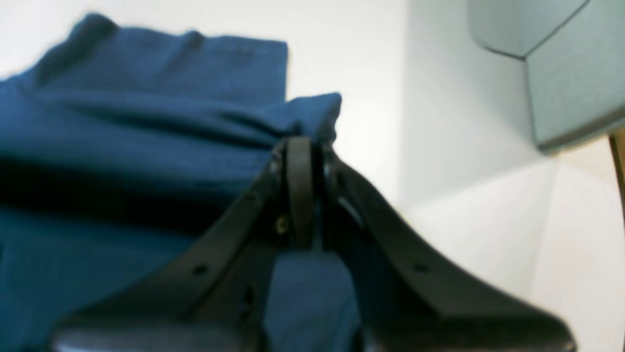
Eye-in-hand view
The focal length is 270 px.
Input: What distance separates the surface at (562,277) from the camera?
Output: 0.214 metres
Input: Depth of the surface at (547,151) from the viewer?
Output: 0.248 metres
Input: From the camera, how far is the surface at (62,127)?
Output: 0.168 metres
Input: Estimate the true distance between the surface at (547,151) and the surface at (540,50).
Output: 0.100 metres
Input: please estimate depth for the surface at (616,215)
Output: 0.244 metres
Input: Work out how far the surface at (428,73) is from the camera's viewpoint.
Output: 0.253 metres
Input: Can you tell if the surface at (530,233) is closer to the camera than the surface at (540,50)? Yes or no?
Output: Yes
